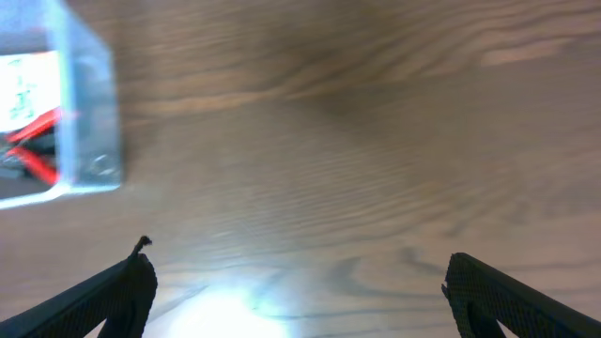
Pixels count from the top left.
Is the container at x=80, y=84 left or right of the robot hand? left
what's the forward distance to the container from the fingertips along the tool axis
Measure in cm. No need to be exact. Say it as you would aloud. nineteen centimetres
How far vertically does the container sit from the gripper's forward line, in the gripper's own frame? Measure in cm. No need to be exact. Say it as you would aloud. up: three centimetres
